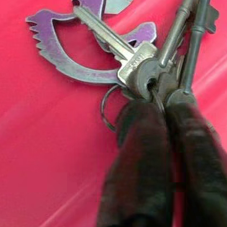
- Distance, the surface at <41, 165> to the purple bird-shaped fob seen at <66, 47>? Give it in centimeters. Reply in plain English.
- The vector from the surface at <41, 165> to the purple bird-shaped fob seen at <66, 47> has a length of 5.5 cm.
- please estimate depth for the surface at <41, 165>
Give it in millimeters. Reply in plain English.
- The distance between the lens and the surface at <41, 165> is 115 mm.
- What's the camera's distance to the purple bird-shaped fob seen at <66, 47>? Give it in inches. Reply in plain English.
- The camera is separated from the purple bird-shaped fob seen at <66, 47> by 4.8 in.
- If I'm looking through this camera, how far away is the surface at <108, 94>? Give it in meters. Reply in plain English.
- Looking through the camera, the surface at <108, 94> is about 0.114 m away.
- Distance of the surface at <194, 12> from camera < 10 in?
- Yes
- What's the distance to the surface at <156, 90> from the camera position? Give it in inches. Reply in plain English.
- The surface at <156, 90> appears at a camera distance of 4.0 in.
